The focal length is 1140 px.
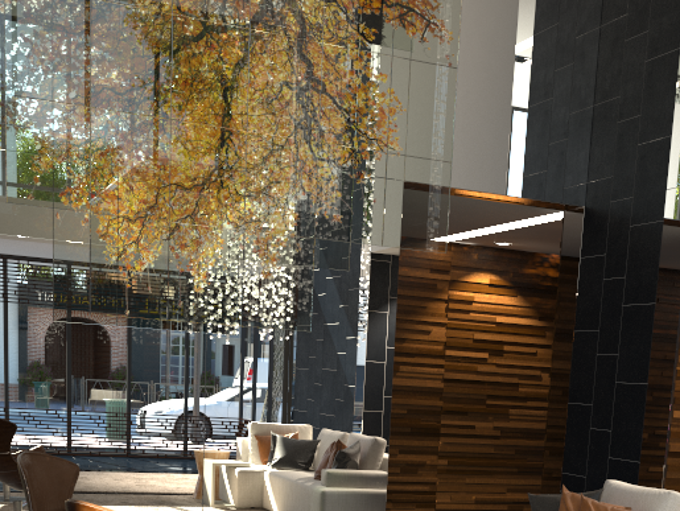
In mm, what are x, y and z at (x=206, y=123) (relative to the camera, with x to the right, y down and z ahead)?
(-771, -723, 7326)

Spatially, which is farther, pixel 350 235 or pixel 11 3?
pixel 350 235

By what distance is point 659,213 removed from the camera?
27.2ft

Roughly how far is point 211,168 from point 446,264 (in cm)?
511

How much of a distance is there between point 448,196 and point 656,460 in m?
2.30

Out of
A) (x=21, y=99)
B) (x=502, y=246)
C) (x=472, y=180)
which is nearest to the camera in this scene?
(x=21, y=99)

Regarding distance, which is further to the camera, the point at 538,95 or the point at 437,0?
the point at 538,95

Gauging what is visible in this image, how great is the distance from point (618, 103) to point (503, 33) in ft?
3.20

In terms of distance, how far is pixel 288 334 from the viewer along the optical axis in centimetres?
835

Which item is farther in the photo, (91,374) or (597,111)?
(597,111)

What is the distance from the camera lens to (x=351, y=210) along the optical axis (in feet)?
24.9

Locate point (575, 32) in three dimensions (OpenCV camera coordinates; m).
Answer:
(1.77, -1.60, 9.30)

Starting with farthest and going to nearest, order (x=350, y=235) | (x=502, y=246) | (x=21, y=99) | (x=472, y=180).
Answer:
(x=502, y=246), (x=472, y=180), (x=350, y=235), (x=21, y=99)

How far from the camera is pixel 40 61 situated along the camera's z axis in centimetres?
703

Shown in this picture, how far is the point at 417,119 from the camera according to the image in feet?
25.6

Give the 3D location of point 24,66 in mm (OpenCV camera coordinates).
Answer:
(-1712, -960, 7003)

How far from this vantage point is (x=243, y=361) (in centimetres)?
822

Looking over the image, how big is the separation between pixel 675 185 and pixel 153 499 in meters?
4.19

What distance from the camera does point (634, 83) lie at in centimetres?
883

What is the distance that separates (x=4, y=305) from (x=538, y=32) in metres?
4.34

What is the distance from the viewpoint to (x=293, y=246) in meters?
7.45

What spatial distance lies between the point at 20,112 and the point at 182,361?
193 centimetres

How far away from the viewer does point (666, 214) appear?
8.21m
